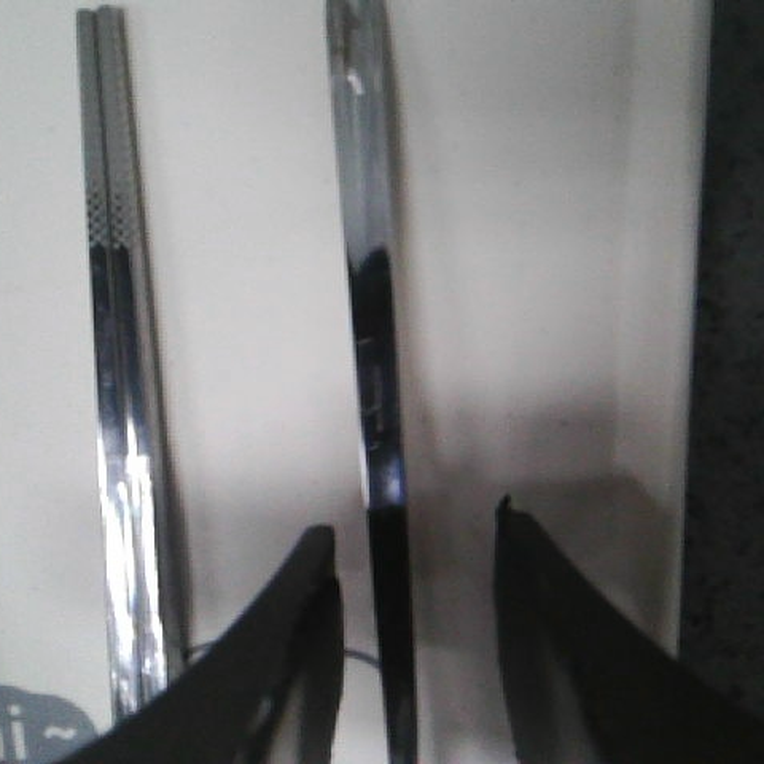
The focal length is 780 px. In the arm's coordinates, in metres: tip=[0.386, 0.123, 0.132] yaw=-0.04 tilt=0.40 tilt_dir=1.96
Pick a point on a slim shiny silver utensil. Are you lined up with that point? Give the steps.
Slim shiny silver utensil: at (142, 581)
Going straight down, the gripper lands at: (439, 553)
Offset right in the image ≈ -0.053 m
Offset up in the image ≈ -0.006 m
Image right, in the arm's axes = (cos(yaw), sin(yaw)) = (cos(-0.04), sin(-0.04)) = (0.999, -0.040)
Image up, in the arm's axes = (-sin(yaw), cos(yaw)) = (0.040, 0.999)
Move = offset right · image right + offset up · image up = -0.053 · (0.999, -0.040) + (-0.006) · (0.040, 0.999) = (-0.053, -0.004) m
Goal = tip + move = (0.386, 0.123) + (-0.053, -0.004) = (0.333, 0.119) m
Distance to move = √((-0.053)² + (-0.004)²) = 0.053 m
Lined up (within 0.02 m)? 0.053 ≥ 0.02, so no
